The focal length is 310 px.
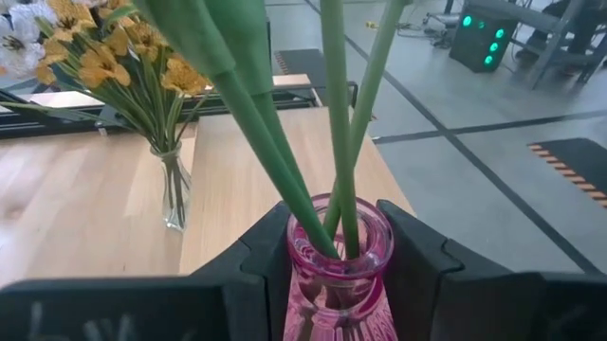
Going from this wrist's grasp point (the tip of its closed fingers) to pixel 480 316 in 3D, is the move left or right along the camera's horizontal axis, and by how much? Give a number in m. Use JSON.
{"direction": "right", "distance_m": 0.018}

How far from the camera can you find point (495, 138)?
211.1 centimetres

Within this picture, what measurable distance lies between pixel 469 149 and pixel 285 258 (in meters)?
2.229

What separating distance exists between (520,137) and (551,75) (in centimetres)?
133.1

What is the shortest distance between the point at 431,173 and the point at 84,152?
5.606 ft

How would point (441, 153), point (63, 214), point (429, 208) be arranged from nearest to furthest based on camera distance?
point (63, 214) < point (429, 208) < point (441, 153)

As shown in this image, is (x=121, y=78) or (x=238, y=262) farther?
(x=121, y=78)

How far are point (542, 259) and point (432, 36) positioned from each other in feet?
9.848

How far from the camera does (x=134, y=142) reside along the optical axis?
576 millimetres

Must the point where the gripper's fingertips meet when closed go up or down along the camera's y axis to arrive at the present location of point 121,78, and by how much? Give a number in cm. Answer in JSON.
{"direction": "up", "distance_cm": 9.4}

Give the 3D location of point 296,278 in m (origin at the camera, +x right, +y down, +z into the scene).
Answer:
(-0.002, 0.033, 0.093)

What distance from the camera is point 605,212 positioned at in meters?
1.619

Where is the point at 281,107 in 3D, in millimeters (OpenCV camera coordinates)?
(-46, -132, 658)

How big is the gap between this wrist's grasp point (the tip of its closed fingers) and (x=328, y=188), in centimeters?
17.7

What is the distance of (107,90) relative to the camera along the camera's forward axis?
0.883 ft

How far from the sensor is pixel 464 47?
9.716 ft

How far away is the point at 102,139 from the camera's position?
582mm

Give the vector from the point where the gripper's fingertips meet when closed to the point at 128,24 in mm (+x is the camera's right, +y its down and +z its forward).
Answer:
(-150, -135, 134)

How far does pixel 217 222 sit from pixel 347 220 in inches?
7.37

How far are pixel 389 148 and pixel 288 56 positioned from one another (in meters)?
1.629

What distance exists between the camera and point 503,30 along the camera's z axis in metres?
2.605

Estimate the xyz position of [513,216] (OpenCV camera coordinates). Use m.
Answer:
(1.090, 0.244, 1.577)

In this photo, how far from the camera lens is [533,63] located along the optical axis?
2767 millimetres

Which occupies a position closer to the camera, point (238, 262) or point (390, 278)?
point (238, 262)

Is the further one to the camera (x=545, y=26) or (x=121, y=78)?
(x=545, y=26)

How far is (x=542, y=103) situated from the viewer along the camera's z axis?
2489mm

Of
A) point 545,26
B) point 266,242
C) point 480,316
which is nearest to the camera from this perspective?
point 480,316
